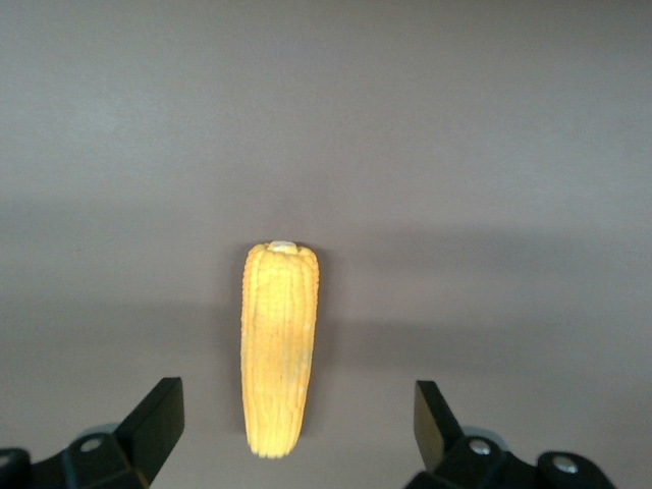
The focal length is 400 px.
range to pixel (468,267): 295 millimeters
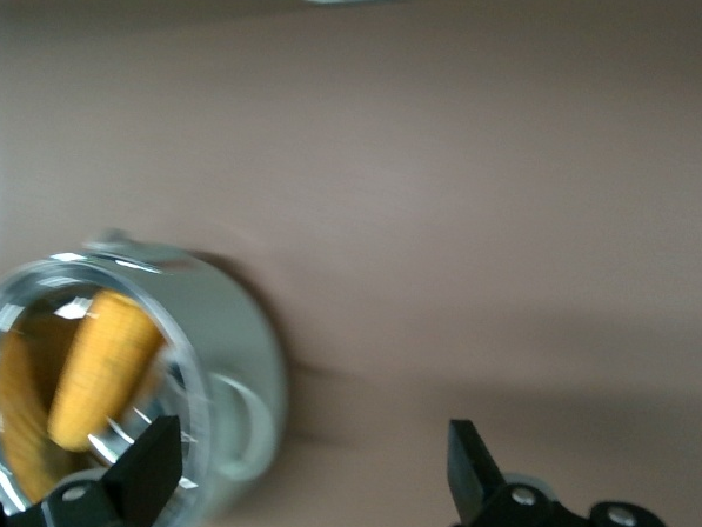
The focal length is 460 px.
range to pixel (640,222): 347 millimeters
